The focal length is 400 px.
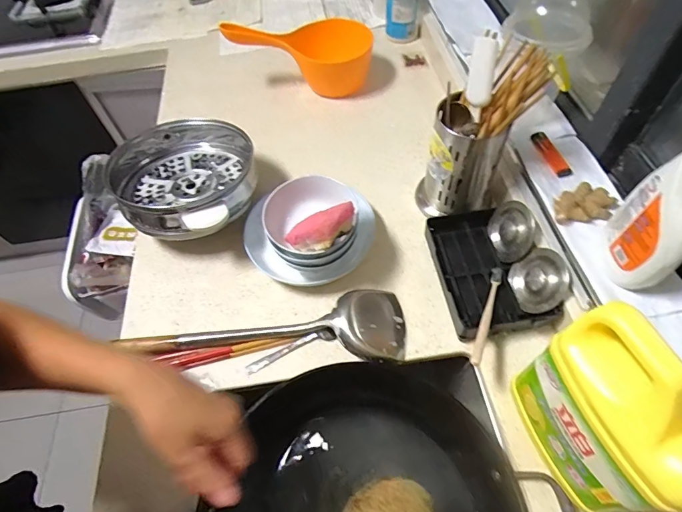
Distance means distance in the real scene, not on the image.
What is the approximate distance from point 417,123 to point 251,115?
0.376 metres

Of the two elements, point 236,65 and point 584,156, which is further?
point 236,65

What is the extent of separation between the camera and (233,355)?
539mm

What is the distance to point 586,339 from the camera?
332 millimetres

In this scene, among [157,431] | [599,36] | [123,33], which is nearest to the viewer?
[157,431]

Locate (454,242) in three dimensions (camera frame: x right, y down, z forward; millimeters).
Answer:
(171, -20, 610)

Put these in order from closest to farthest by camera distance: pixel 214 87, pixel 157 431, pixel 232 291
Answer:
pixel 157 431 < pixel 232 291 < pixel 214 87

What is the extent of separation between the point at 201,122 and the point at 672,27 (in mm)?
641

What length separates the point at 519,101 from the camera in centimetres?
49.6

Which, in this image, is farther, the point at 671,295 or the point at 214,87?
the point at 214,87

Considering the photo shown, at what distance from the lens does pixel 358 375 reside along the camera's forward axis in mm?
513

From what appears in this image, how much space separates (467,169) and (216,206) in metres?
0.359

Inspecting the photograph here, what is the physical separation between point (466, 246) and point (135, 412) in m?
0.473

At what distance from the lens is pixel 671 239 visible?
40.0 centimetres

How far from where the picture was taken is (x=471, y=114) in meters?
0.541

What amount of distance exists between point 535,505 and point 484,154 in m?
0.420

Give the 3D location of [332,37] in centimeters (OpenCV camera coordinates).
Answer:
(-1.7, -43.5, 80.3)

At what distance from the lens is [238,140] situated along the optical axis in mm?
695

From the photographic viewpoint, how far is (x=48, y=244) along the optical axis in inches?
62.04

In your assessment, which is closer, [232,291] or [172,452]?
[172,452]

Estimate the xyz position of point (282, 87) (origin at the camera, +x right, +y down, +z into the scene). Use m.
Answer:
(-0.128, -0.372, 0.889)

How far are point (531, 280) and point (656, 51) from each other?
29.6cm

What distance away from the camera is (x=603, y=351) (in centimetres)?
31.9
